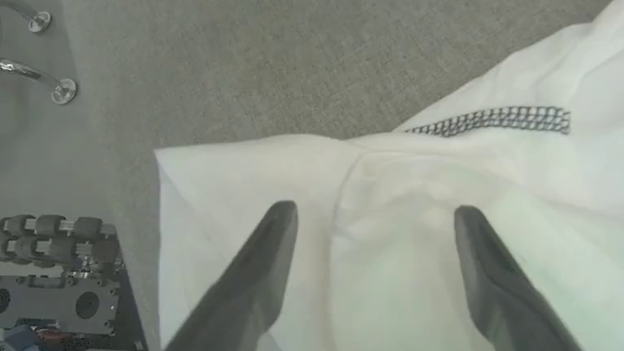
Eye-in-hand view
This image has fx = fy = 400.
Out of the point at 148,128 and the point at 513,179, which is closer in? That's the point at 513,179.
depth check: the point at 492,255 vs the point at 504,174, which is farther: The point at 504,174 is the farther one.
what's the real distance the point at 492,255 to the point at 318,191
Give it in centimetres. It comes to 7.1cm.
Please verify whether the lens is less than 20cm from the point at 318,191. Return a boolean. True
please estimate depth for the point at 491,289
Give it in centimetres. About 7.7cm from the camera.
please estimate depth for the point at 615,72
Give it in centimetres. Maybe 12.3cm.
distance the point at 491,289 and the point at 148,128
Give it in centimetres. It comes to 17.0cm.
